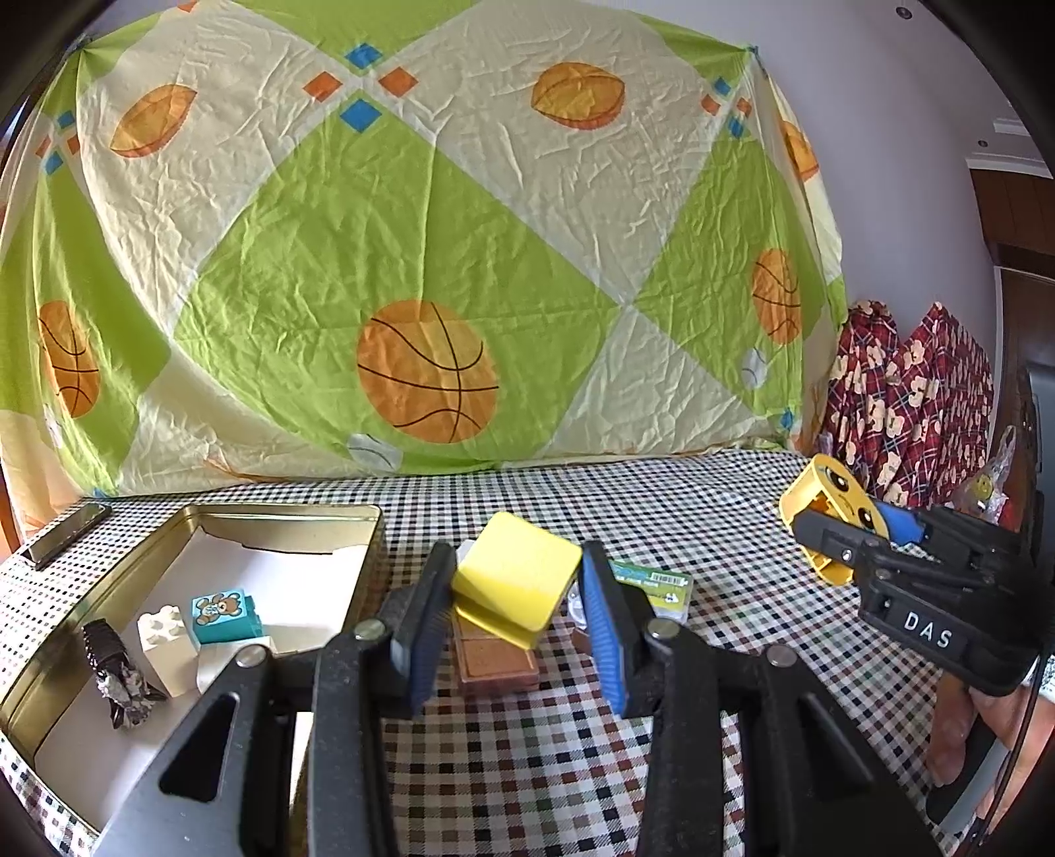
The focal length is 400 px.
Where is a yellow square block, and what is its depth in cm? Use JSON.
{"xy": [511, 581], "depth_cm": 10.4}
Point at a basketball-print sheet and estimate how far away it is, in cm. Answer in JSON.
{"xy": [298, 239], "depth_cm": 32.8}
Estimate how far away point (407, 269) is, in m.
0.375
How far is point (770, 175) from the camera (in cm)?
45.6
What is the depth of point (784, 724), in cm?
4.5
